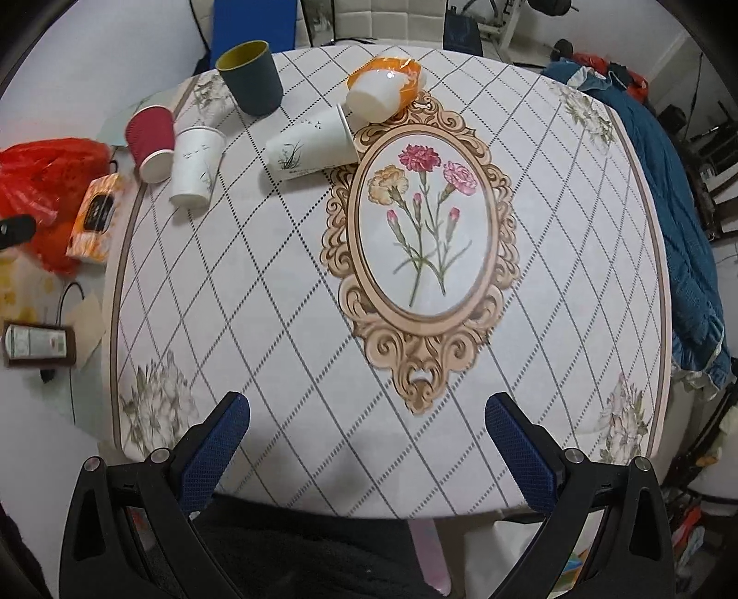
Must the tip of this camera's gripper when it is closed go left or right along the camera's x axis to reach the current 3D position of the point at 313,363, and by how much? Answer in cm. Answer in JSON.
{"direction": "left", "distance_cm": 5.3}

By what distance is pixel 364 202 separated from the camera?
0.283 m

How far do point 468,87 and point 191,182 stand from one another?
15.47 inches

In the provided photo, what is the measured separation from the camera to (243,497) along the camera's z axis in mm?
252

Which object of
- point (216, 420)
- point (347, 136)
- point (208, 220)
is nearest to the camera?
point (216, 420)

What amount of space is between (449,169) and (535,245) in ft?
0.430

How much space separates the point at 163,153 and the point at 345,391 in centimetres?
37.2

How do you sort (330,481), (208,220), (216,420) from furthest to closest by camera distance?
1. (208,220)
2. (330,481)
3. (216,420)

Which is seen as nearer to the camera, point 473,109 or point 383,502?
point 383,502

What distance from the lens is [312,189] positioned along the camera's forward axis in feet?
0.939

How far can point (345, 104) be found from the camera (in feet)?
0.980

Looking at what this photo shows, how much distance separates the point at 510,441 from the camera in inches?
3.36

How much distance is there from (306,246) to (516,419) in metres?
0.248

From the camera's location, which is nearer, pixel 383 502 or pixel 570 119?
pixel 383 502

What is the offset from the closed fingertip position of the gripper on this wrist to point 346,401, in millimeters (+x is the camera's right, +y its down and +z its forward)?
(-21, 49, 134)

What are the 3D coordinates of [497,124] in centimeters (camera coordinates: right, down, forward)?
(17.6, -25.3, 29.1)

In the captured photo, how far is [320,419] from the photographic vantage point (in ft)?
0.858

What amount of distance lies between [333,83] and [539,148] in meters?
0.301

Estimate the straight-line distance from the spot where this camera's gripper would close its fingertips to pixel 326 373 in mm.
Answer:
145

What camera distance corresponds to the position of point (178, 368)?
0.270 metres

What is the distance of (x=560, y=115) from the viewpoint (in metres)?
0.293

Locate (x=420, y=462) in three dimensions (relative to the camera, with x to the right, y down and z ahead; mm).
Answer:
(54, 150, 254)

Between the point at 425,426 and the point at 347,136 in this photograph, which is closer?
the point at 347,136

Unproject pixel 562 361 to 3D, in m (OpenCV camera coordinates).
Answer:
(0.217, 0.054, 0.259)

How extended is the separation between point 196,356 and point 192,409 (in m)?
0.063

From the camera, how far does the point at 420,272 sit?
273 millimetres

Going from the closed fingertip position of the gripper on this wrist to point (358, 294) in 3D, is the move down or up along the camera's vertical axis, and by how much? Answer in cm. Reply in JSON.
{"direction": "up", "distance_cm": 5.4}
